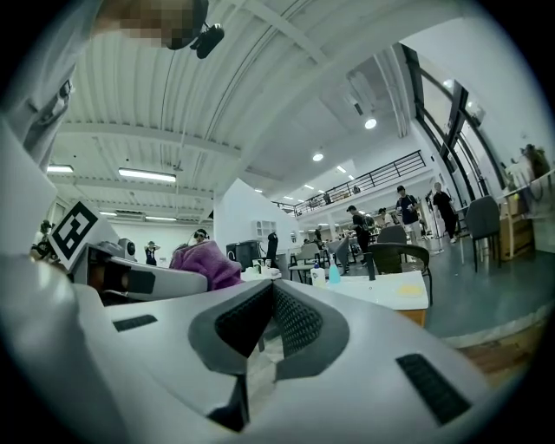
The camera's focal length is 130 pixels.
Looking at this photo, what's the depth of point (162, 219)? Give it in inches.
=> 157.4 in
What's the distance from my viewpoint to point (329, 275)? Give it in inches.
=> 32.8 in
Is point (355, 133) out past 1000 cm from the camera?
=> no
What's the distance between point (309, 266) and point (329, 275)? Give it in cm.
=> 108.9 cm
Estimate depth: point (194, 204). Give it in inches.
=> 163.0 in
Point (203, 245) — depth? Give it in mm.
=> 142 mm
